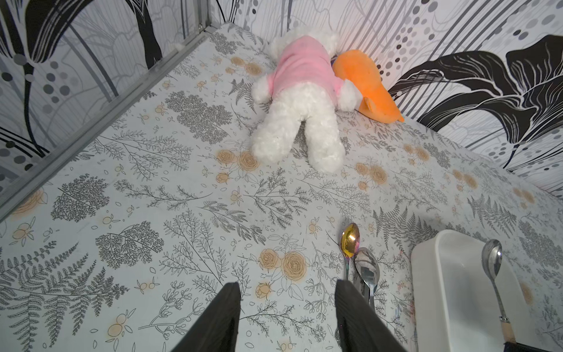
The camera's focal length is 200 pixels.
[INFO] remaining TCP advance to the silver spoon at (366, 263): 0.163 m.
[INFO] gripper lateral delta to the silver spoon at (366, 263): Right: 0.131 m.
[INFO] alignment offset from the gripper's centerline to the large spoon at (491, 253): Right: 0.295 m / down: 0.131 m.
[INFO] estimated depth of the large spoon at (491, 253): 0.282 m.
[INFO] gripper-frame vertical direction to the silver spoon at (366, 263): Down.
